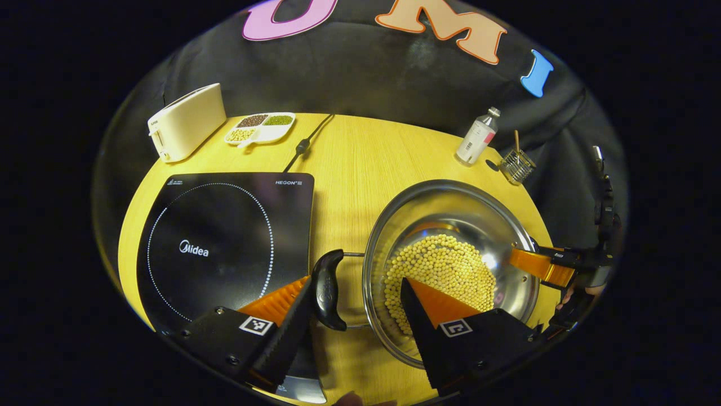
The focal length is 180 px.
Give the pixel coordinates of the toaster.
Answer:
(186, 121)

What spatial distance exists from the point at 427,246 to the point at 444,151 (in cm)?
31.3

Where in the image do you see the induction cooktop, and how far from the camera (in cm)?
(225, 242), 14.3 cm

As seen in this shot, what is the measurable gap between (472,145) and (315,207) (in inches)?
14.67

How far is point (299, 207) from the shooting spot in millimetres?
189

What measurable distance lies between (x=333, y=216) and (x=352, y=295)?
120mm

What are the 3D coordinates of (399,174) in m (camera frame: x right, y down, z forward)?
(0.072, -0.065, 0.320)

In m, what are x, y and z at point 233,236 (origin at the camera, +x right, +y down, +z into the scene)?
(-0.131, 0.036, 0.149)

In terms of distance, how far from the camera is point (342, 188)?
10.97 inches

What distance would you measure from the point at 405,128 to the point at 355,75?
21.5 cm

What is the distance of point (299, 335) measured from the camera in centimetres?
8.1

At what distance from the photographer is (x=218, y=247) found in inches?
5.40

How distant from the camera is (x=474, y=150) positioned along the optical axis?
0.344 m

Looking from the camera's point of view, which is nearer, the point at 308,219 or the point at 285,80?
the point at 308,219

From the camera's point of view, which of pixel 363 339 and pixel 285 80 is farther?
pixel 285 80

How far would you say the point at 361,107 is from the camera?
16.69 inches

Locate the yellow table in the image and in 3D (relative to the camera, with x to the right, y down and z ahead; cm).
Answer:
(349, 168), at (-1.9, -7.3, 30.9)

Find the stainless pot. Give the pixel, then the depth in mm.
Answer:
(450, 264), 206 mm

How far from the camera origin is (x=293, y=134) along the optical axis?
35.2cm

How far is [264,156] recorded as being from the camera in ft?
0.969

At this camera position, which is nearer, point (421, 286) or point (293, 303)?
point (293, 303)
